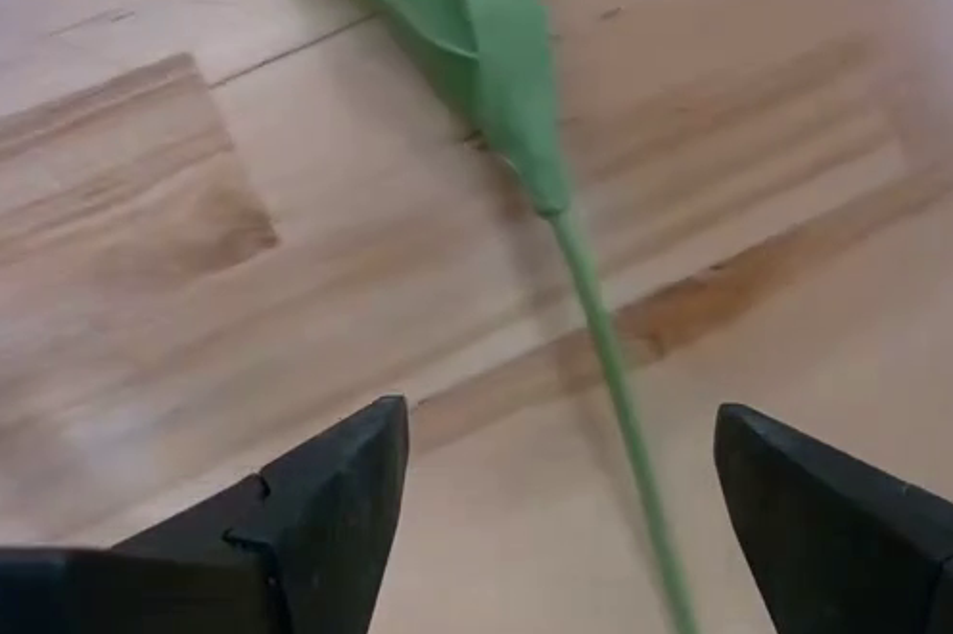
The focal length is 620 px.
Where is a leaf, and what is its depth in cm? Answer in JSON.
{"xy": [468, 20], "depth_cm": 13.4}
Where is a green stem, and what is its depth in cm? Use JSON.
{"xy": [568, 232], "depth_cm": 14.7}
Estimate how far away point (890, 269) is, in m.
0.17
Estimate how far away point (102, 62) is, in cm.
12.6
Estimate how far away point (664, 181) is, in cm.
15.1
